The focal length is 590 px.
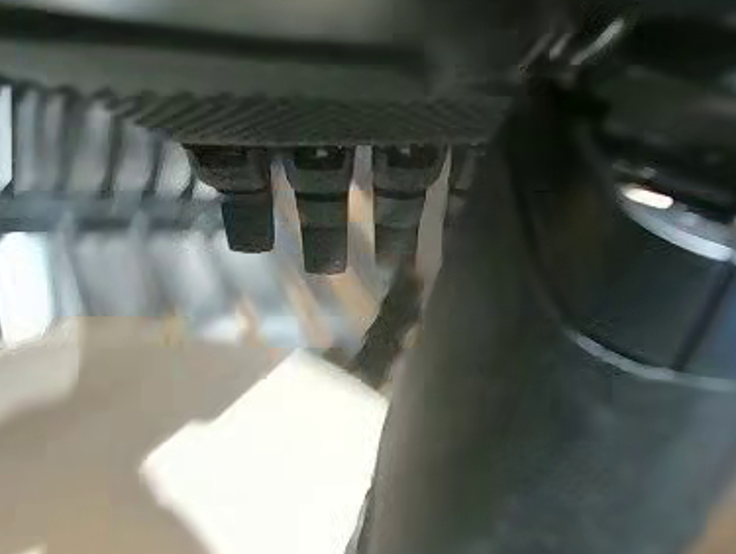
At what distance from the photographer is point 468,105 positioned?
0.067 meters

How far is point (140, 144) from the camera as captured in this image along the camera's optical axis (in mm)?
328

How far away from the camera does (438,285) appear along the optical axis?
2.82 inches

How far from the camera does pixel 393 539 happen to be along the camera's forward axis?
0.079 metres

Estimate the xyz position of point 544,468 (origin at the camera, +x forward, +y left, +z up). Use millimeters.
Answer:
(58, -18, -19)

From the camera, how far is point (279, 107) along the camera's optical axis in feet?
0.224

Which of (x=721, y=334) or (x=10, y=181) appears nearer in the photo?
(x=721, y=334)

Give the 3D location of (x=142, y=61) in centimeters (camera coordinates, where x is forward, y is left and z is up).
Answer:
(5.7, 2.1, 2.0)

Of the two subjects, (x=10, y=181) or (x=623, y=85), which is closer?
(x=623, y=85)

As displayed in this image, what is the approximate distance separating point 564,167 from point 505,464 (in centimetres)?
3.0

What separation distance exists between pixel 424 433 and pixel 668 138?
41mm

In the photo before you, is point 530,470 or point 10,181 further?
point 10,181

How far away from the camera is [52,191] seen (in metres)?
0.317

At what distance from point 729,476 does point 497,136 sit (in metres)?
0.041

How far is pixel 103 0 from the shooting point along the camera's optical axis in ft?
0.161

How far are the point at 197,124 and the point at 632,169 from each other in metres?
0.050

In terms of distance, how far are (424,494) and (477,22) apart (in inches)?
2.04

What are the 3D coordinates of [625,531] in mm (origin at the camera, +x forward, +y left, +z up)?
(58, -26, -26)

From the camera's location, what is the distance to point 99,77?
6.0 cm

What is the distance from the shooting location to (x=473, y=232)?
0.207 ft
